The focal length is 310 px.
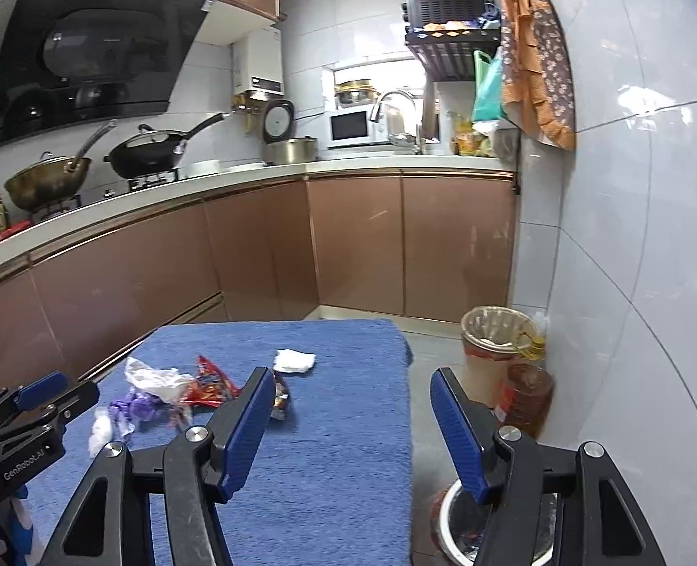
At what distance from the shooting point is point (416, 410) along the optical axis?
0.963 metres

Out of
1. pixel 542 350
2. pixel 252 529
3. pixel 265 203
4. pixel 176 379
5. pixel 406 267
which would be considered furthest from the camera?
pixel 406 267

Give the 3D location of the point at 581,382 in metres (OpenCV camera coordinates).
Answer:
(0.497, 0.206, 0.490)

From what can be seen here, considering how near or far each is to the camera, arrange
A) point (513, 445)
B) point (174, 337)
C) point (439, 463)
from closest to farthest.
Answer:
point (513, 445), point (174, 337), point (439, 463)

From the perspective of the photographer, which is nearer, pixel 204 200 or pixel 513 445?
pixel 513 445

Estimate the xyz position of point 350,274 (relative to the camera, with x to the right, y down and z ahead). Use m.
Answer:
(0.008, -0.038, 1.435)

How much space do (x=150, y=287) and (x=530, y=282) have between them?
1.194 m

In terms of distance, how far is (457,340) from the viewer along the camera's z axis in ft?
4.349

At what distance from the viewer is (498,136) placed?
0.825m

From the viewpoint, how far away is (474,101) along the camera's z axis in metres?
1.349

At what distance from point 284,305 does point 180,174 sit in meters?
0.770

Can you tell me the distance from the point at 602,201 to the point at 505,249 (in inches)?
25.64

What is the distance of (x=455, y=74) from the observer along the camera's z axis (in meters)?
1.253

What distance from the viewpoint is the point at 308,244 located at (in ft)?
4.666

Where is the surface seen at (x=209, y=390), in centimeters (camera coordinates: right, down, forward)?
(-21.2, 16.1, 41.2)

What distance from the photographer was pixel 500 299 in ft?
3.868

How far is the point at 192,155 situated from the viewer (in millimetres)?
1339

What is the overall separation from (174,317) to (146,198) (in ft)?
1.153

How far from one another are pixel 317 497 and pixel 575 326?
0.689 meters

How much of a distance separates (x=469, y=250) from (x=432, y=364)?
485 mm

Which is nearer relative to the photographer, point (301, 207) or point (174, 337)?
point (174, 337)

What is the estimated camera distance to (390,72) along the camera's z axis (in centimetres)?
153.2
